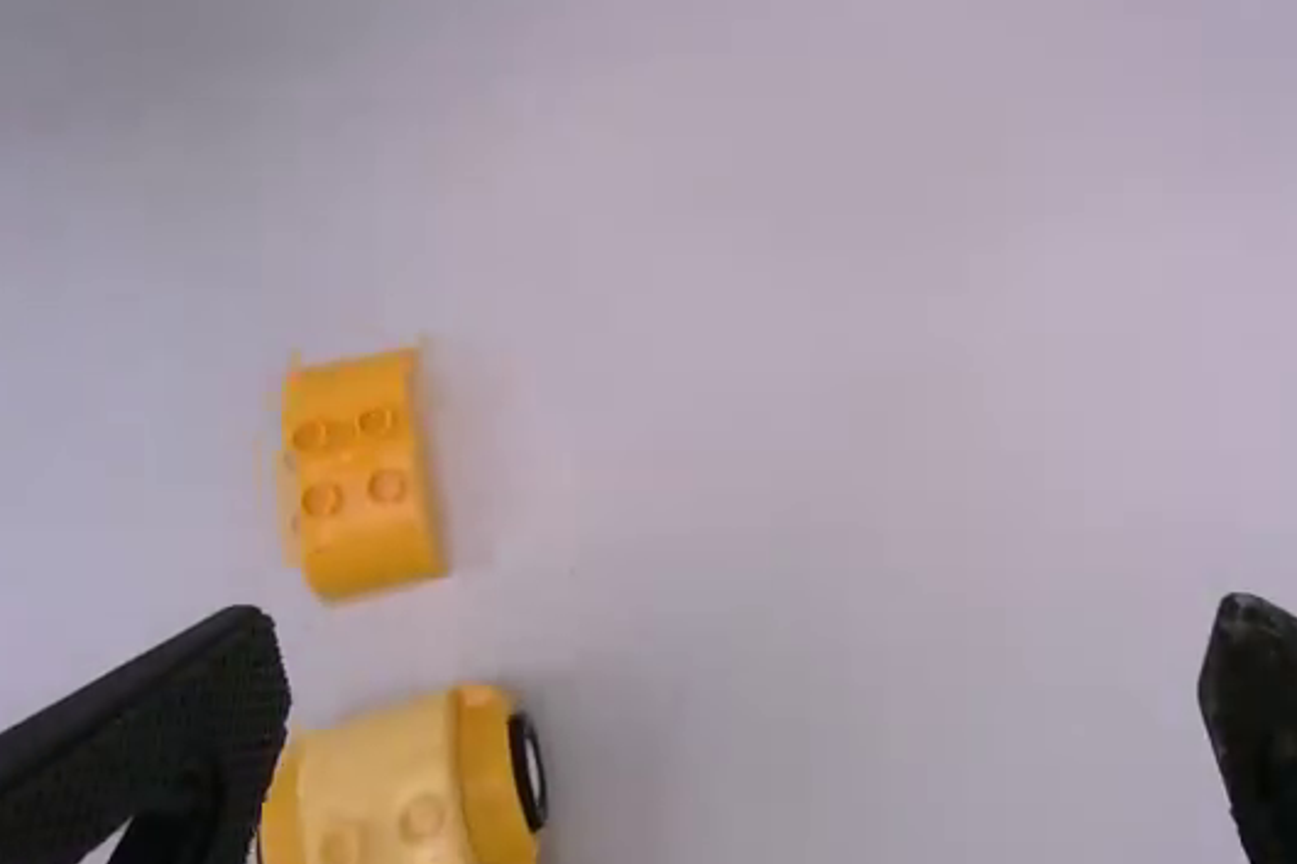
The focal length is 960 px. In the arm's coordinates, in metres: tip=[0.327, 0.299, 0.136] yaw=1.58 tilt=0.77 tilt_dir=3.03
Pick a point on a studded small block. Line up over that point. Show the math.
Studded small block: at (368, 468)
Spot straight below the gripper: (676, 627)
Error right in the picture ≈ -0.079 m
Error up in the picture ≈ 0.039 m
Picture right, in the arm's axes = (cos(yaw), sin(yaw)) = (cos(1.58), sin(1.58)) = (-0.009, 1.000)
Picture up, in the arm's axes = (-sin(yaw), cos(yaw)) = (-1.000, -0.009)
Move = error right × picture right + error up × picture up = -0.079 × (-0.009, 1.000) + 0.039 × (-1.000, -0.009) = (-0.038, -0.079) m
Target = tip + move = (0.327, 0.299) + (-0.038, -0.079) = (0.289, 0.220) m
Length of the move = √((-0.038)² + (-0.079)²) = 0.088 m
Lined up already (within 0.02 m)? 0.088 ≥ 0.02, so no
